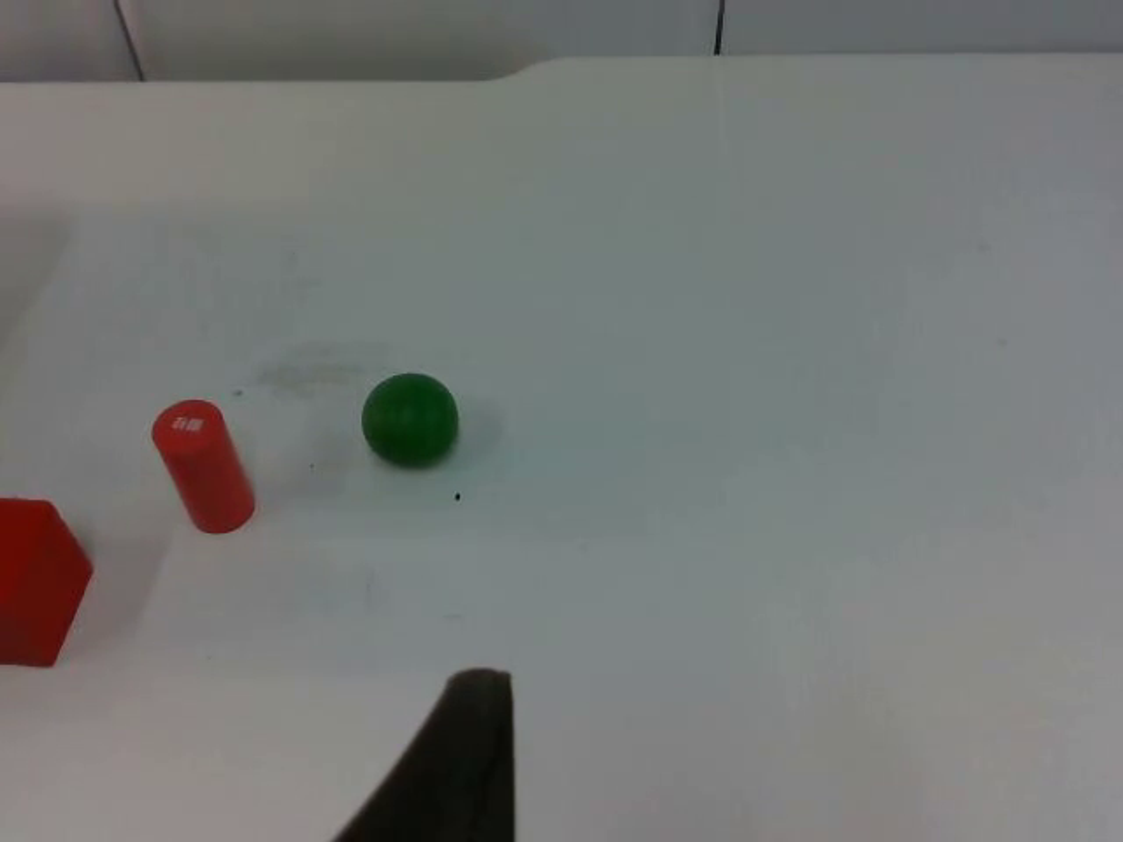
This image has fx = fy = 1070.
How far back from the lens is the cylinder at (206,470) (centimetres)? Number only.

44.1

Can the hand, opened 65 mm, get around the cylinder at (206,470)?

Yes

